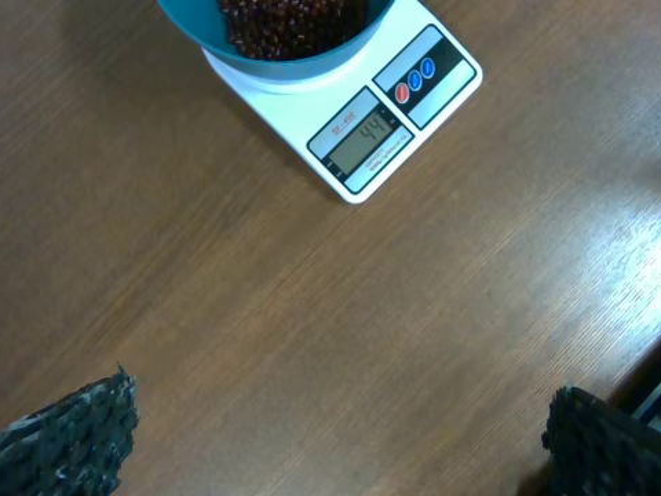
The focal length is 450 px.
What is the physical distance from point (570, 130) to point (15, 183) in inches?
18.11

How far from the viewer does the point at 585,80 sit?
1.197ft

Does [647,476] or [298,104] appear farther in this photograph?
[298,104]

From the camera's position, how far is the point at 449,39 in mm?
352

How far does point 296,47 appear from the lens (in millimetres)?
326

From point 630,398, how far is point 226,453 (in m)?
0.32

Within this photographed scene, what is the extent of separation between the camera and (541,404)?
13.66 inches

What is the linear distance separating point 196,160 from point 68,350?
0.18 meters

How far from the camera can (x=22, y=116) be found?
379 mm

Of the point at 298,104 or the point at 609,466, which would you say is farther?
the point at 298,104

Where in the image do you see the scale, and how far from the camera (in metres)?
[376,127], 0.348 metres

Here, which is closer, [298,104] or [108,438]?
[108,438]

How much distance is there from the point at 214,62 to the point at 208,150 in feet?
0.22

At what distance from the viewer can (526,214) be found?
1.175 feet

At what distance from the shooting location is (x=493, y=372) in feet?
1.15

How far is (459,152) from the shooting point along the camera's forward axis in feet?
1.19

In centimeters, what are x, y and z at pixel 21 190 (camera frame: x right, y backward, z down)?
(-25.2, -37.4, -4.7)

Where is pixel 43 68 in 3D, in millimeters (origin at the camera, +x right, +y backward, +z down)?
(-240, -381, -150)
